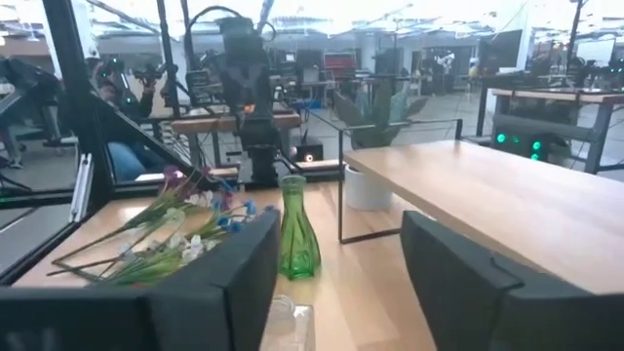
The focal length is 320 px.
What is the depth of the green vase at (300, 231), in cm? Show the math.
Real span ≈ 13.4 cm
Endpoints: (300, 175), (300, 278)
Span in the image = 278 - 175 = 103 px
Depth = focal length × real span / span in the image = 320 × 13.4 / 103 = 41.6 cm
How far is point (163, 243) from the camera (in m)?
0.482
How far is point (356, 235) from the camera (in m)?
0.517
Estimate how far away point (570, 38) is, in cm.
314.6
